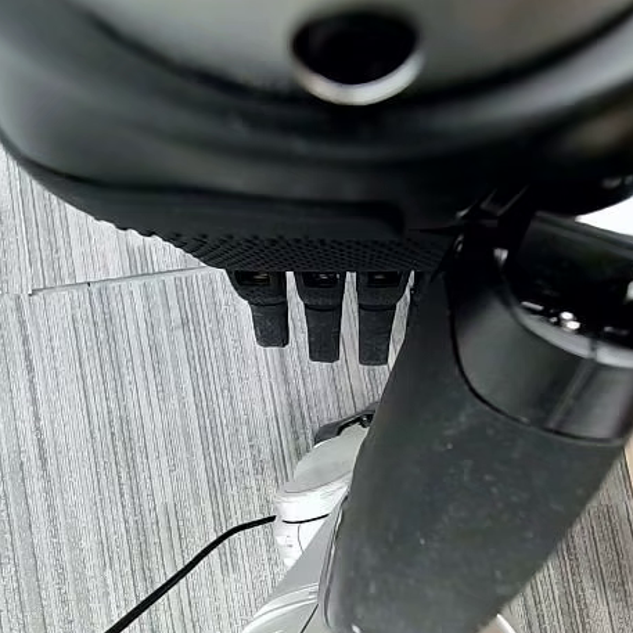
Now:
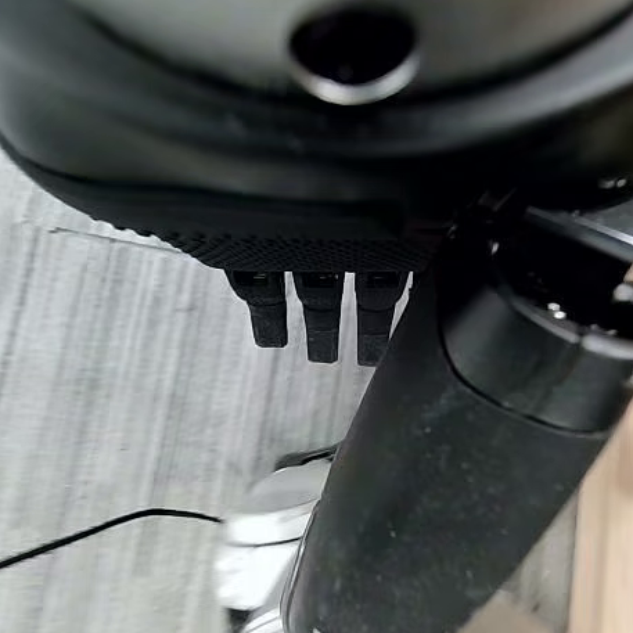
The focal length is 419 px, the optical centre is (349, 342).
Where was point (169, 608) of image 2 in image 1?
[265, 591]
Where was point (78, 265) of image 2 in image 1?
[66, 318]
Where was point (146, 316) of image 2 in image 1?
[147, 344]
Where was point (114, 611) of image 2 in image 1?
[218, 609]
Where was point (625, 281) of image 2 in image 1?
on the gripper
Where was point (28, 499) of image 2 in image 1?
[106, 540]
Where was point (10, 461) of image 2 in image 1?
[78, 513]
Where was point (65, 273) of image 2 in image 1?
[59, 329]
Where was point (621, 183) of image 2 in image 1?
on the gripper
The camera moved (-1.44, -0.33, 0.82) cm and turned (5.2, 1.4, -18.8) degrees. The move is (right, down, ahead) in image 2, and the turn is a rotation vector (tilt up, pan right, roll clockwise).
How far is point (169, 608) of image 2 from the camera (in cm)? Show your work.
Same point in image 1: (265, 591)
Lens distortion: small
Without the rotation = (265, 591) rotated by (-5.2, -1.4, 18.8) degrees = (162, 601)
Shift in x = 162 − 169 = -7 px, too small to triangulate
Depth by eye ≈ 56.7 cm
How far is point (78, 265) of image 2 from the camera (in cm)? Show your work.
Same point in image 1: (66, 318)
Lens distortion: small
Without the rotation = (66, 318) rotated by (-5.2, -1.4, 18.8) degrees = (71, 263)
Shift in x = 71 − 78 = -7 px, too small to triangulate
Depth by eye ≈ 61.0 cm
